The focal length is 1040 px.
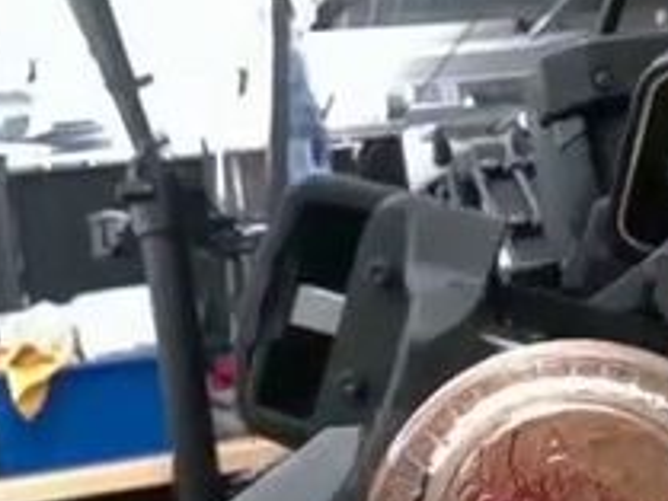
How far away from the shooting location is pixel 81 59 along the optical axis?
476.2 cm

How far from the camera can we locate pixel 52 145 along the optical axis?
5211mm

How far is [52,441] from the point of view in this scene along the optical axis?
6.707 feet

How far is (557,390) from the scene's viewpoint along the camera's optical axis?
0.307ft

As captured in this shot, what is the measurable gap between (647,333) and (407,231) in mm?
58

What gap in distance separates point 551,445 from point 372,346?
12.6 cm

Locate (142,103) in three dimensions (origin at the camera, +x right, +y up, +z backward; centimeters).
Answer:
(-74.1, 57.7, -429.1)

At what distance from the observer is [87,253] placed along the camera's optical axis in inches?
106.92

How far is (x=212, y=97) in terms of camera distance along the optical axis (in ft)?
15.838

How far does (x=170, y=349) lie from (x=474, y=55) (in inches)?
166.08

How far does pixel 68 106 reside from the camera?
505.9cm

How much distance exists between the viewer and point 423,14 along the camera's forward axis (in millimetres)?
4616

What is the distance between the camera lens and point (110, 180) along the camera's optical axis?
110.90 inches

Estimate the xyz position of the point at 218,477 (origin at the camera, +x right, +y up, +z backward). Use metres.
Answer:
(-0.119, -0.244, -1.120)

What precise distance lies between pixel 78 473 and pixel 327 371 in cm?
182.8

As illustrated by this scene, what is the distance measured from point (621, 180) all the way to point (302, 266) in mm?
77

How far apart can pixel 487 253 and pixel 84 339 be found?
211.4 centimetres

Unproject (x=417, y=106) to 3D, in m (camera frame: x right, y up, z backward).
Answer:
(0.448, 0.738, -5.409)
